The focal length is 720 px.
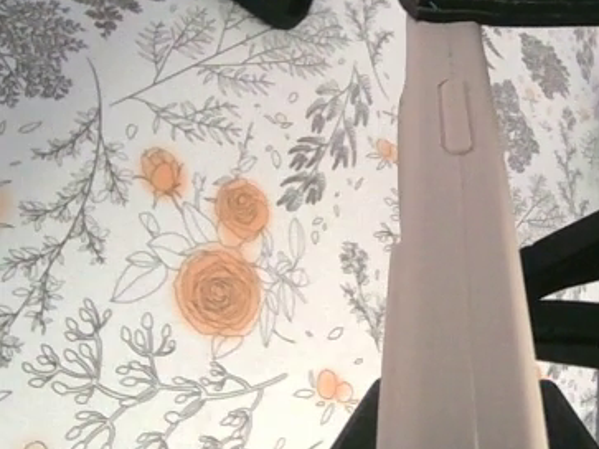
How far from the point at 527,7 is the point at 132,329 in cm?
22.3

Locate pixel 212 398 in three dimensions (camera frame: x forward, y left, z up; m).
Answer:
(0.302, 0.032, -0.068)

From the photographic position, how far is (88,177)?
0.30m

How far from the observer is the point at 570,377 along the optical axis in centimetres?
43.4

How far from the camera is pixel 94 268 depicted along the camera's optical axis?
0.961 feet

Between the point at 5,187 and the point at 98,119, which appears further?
the point at 98,119

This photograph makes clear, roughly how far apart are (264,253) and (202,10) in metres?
0.12

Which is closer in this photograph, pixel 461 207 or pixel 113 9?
pixel 461 207

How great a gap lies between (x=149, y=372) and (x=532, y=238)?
269 millimetres

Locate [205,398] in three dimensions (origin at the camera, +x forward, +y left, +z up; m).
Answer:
(0.301, 0.035, -0.068)

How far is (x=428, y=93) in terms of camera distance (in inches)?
3.65

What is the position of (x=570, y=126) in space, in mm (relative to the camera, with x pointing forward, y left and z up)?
(531, -212, 76)

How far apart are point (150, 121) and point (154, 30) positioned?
0.05 meters

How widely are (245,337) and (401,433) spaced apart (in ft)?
0.85

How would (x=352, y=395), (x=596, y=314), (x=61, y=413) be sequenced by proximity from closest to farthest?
(x=596, y=314), (x=61, y=413), (x=352, y=395)

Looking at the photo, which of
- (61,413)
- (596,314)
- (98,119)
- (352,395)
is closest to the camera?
(596,314)

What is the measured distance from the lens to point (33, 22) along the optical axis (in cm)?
30.9

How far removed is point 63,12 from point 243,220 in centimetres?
11.5

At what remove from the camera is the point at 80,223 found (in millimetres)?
295

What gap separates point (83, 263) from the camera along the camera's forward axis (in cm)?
29.1

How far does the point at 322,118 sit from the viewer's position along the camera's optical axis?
38.4 centimetres

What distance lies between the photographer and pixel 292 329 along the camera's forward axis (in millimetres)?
333

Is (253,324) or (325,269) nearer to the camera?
(253,324)
